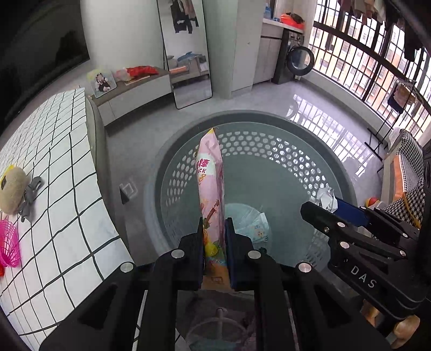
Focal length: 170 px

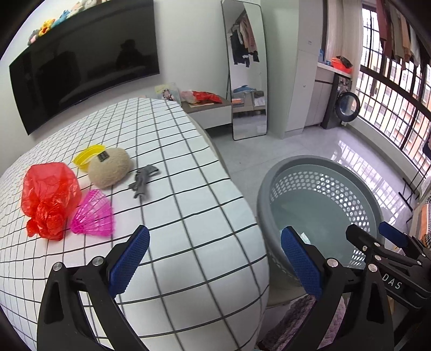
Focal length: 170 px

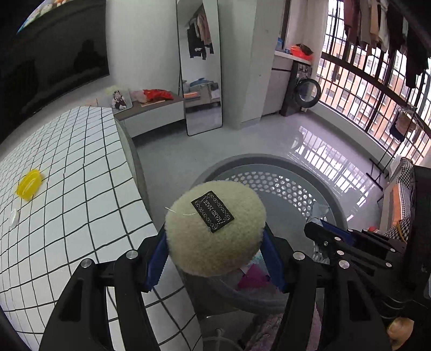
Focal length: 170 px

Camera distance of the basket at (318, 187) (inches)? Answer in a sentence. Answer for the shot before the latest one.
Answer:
The z-distance from the camera to the basket at (318, 187) is 13.3 inches.
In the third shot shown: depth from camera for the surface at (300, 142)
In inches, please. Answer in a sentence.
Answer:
Looking through the camera, the surface at (300, 142) is about 65.8 inches away.
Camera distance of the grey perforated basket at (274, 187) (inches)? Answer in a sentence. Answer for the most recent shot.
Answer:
The range from the camera to the grey perforated basket at (274, 187) is 13.2 inches.
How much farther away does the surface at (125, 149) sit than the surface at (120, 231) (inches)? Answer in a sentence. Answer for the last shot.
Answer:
The camera's distance to the surface at (125, 149) is greater than its distance to the surface at (120, 231) by 3.8 inches.
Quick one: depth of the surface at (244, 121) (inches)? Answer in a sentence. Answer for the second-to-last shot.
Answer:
The depth of the surface at (244, 121) is 61.3 inches.
